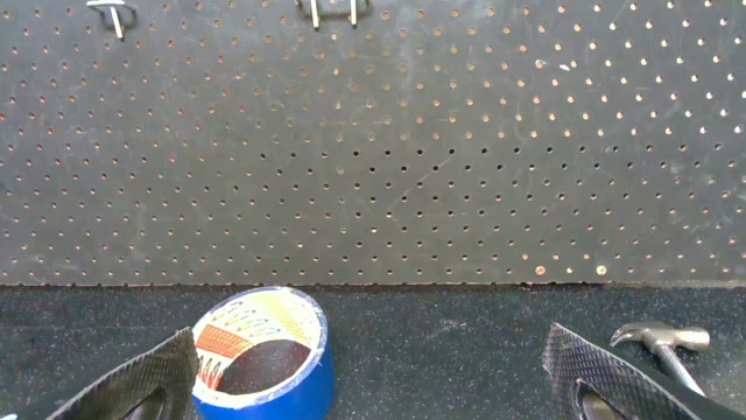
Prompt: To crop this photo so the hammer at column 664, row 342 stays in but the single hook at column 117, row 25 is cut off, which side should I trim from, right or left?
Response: Left

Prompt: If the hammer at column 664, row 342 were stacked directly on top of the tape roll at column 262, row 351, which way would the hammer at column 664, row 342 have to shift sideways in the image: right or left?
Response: Left

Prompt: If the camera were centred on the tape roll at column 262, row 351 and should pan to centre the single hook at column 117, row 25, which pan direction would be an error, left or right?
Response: Right

